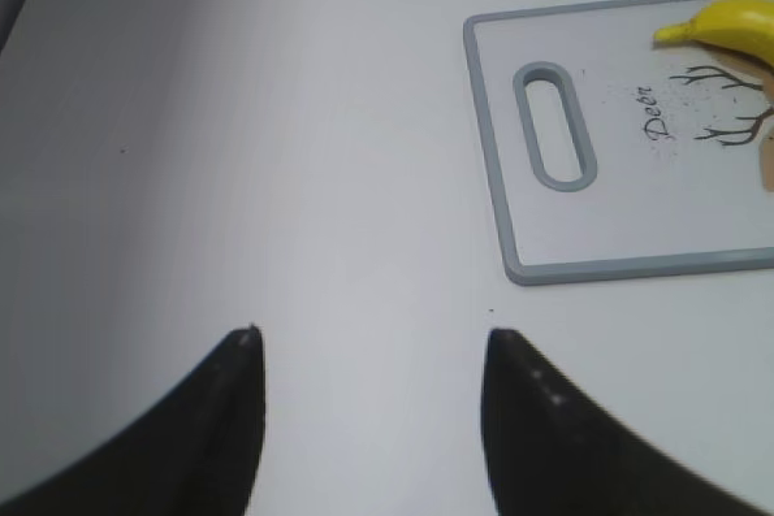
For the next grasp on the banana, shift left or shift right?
Right
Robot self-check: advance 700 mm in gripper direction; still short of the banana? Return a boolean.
False
